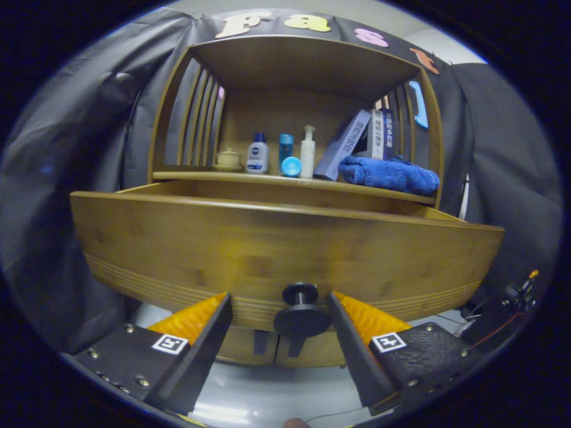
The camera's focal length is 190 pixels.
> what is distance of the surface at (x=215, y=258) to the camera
It's about 14 cm away.
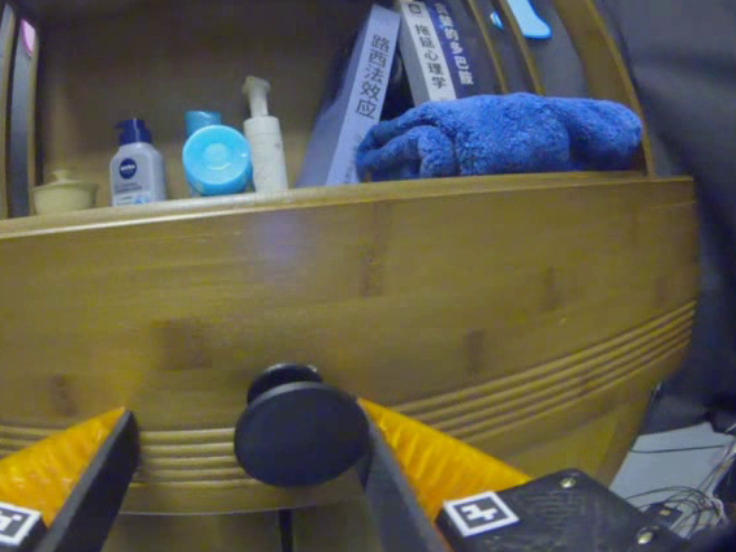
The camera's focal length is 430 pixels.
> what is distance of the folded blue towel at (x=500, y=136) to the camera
It's about 21 cm away.
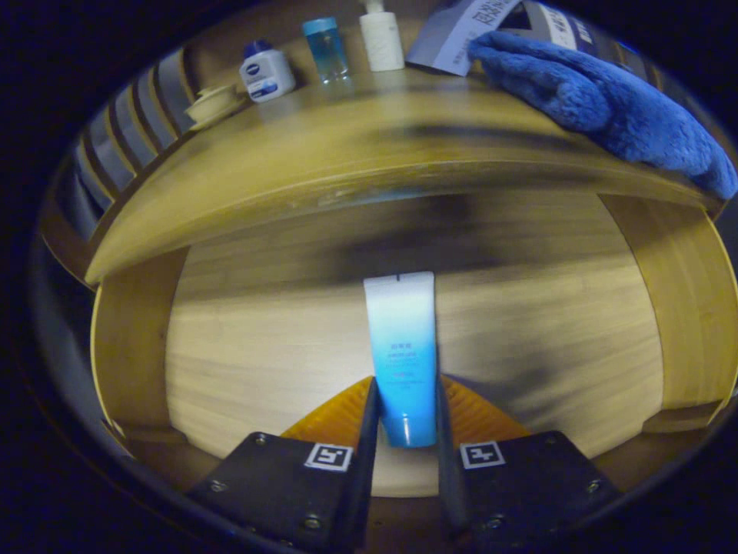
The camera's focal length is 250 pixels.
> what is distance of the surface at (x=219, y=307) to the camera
It's about 20 cm away.
